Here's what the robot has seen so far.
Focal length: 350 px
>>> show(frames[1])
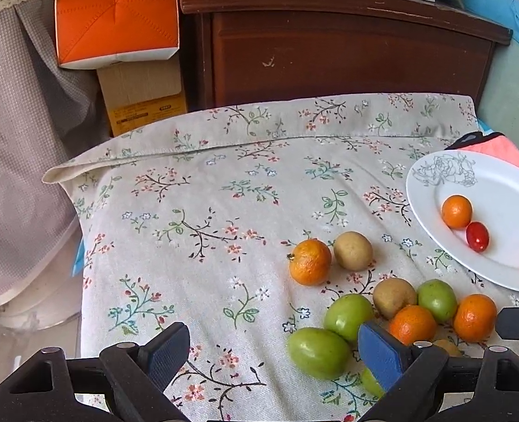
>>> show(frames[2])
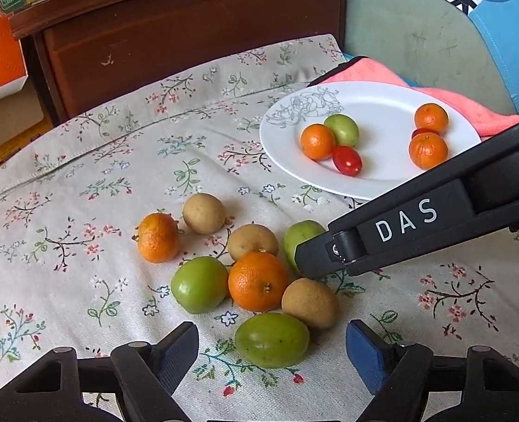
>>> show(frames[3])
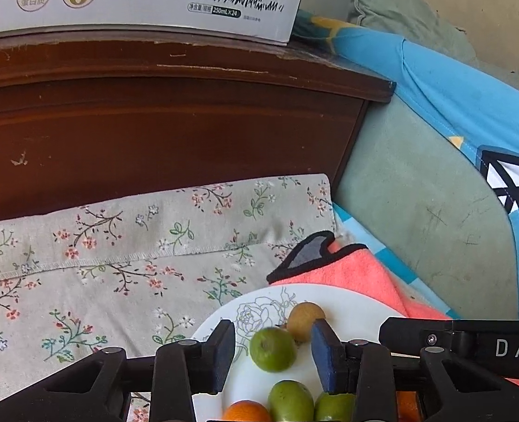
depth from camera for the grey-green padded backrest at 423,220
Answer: Roughly 36.6 centimeters
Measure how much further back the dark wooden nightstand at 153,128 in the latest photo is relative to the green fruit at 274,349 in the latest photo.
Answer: Roughly 8.1 centimeters
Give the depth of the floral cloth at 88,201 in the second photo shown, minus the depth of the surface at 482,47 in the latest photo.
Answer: -69.7 centimeters
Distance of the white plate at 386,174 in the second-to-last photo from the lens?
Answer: Roughly 25.8 centimeters
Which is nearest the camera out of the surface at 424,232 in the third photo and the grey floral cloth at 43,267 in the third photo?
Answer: The grey floral cloth at 43,267 in the third photo
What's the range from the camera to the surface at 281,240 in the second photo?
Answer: Roughly 22.1 centimeters
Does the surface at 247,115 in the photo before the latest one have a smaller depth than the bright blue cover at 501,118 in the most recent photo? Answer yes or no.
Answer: No
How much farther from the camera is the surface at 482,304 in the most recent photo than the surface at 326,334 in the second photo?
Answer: 13.2 centimeters
